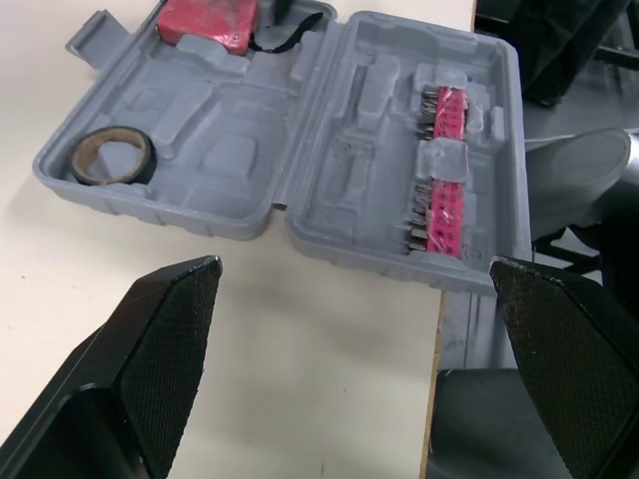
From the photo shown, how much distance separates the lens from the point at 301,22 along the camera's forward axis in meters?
0.290

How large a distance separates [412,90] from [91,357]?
0.816 feet

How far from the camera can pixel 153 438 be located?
64 millimetres

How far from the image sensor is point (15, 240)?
0.195 m

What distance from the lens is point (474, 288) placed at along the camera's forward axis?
0.179m

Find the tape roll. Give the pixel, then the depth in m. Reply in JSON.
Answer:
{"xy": [113, 160], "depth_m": 0.210}

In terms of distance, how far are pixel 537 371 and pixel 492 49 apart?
26.6 centimetres

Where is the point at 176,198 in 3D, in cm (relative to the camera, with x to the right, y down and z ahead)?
(-7.6, -2.2, 20.5)

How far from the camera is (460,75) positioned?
256 millimetres

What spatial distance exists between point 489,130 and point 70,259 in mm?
246

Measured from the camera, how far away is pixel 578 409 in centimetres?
6.7

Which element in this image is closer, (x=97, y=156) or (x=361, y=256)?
(x=361, y=256)

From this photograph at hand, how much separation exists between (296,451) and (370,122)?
18.0 cm

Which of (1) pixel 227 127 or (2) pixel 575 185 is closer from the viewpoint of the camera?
(1) pixel 227 127

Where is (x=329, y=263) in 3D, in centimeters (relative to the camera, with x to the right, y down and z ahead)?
(0.5, 1.2, 19.8)

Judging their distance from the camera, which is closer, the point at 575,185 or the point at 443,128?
the point at 443,128

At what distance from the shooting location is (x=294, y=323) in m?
0.182

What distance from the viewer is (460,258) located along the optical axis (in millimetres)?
197
